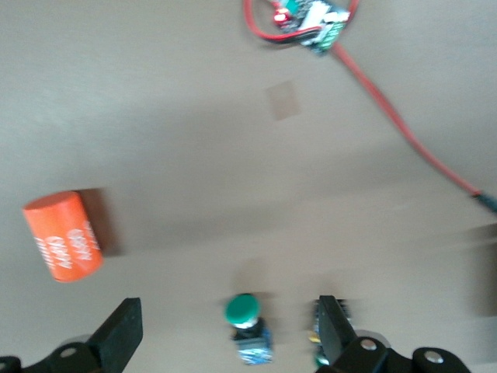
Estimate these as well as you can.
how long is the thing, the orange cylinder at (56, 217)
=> ~8.9 centimeters
